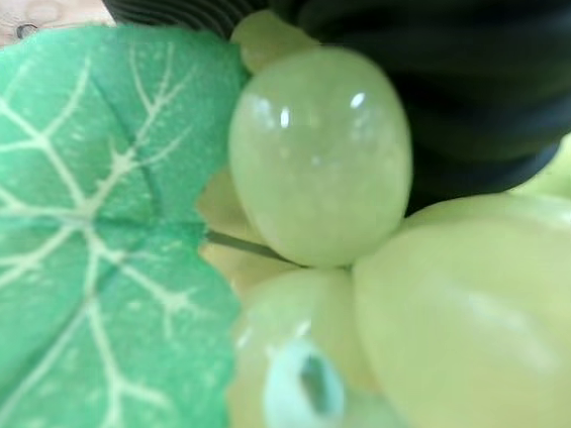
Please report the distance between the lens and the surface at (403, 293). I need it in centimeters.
6.4 cm.
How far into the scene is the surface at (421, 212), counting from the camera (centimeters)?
7.5 cm from the camera.
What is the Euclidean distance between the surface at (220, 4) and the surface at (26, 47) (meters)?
Straight line: 0.039 m.
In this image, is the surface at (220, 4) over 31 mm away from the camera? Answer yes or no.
yes
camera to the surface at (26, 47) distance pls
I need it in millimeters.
The depth is 65 mm.
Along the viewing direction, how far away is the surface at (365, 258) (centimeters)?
7.3 cm.
